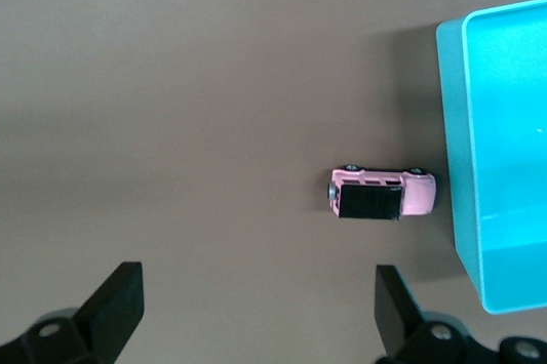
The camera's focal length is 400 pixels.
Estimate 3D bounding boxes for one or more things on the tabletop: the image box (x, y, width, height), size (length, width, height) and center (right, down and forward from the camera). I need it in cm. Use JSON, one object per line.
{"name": "pink toy car", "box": [328, 164, 108, 55], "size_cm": [12.7, 5.5, 4.7], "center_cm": [12.9, 0.9, 47.6]}

